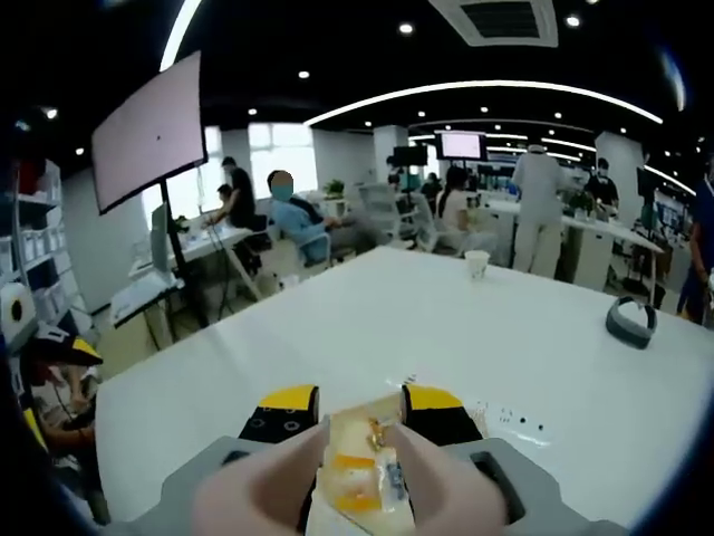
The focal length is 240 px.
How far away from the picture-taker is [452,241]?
1.952 metres

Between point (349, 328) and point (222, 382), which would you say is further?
point (349, 328)

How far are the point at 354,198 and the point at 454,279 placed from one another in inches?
115.82

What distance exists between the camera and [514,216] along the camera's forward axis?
1949 millimetres

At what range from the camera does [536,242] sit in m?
1.653

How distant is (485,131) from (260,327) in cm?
657.6

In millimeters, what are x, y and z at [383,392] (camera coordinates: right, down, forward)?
(34, 180, 335)

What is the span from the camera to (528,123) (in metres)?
3.591

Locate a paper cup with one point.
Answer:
[478,265]

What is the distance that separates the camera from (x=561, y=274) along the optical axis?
6.509 ft

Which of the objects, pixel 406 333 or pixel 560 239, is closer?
pixel 406 333

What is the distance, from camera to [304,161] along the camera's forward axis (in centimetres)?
488.7

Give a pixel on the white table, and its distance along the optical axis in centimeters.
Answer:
(368,324), 51.1 centimeters

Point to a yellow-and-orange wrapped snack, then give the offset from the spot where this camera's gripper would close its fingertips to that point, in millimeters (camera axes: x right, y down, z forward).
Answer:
[363, 463], offset (-9, 158, 79)

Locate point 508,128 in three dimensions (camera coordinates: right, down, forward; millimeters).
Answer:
(3661, -3673, 4185)

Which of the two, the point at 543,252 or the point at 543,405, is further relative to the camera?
the point at 543,252

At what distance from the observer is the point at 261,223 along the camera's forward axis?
7.304 ft

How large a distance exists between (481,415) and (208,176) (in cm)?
485.5

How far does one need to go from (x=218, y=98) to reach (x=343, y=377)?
13.644 ft

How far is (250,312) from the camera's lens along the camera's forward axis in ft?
1.947
